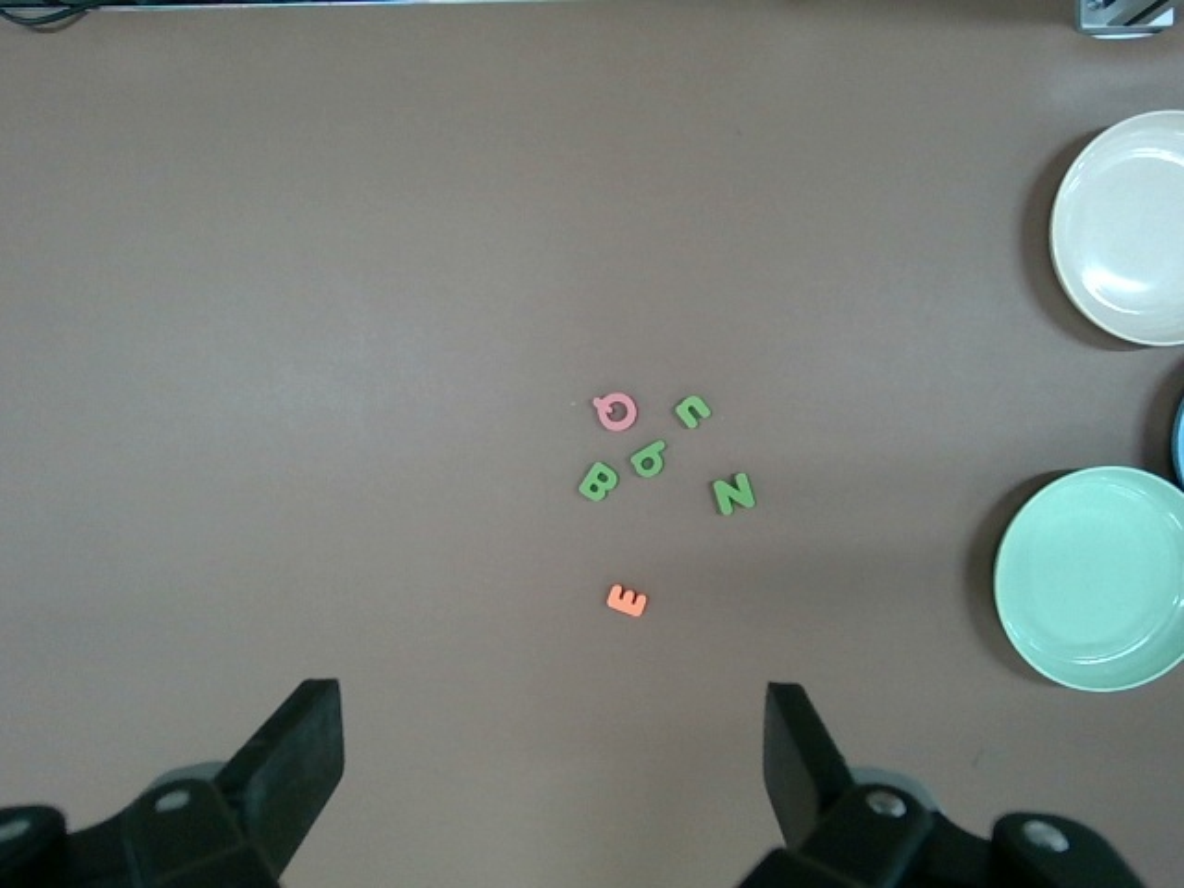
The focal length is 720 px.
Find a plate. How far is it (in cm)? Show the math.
Position in the image: (1092, 554)
Edge pixels: (1089, 470), (1089, 689)
Size in pixels = 689 − 470 = 219 px
Real size ≈ 19.5 cm
Distance from the camera = focal length × real size / size in pixels = 720 × 19.5 / 219 = 64.1 cm
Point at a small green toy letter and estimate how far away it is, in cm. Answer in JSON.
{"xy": [737, 491], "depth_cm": 63.5}
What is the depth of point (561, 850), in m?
0.649
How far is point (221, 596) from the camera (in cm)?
63.2
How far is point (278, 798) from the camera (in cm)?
12.1
